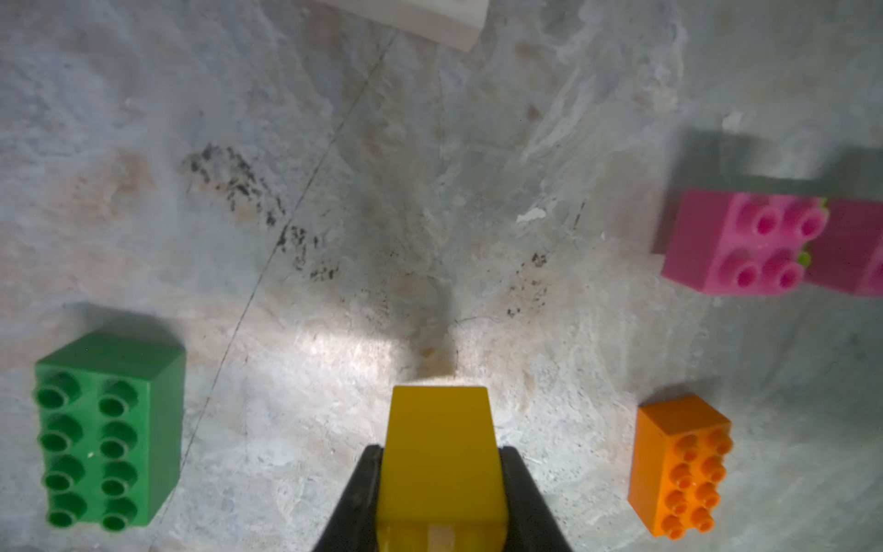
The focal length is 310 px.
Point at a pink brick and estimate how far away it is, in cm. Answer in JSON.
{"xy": [740, 236], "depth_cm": 10.3}
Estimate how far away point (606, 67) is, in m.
0.110
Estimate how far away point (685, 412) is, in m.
0.153
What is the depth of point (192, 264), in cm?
11.3
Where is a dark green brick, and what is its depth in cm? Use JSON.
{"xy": [108, 395], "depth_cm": 10.2}
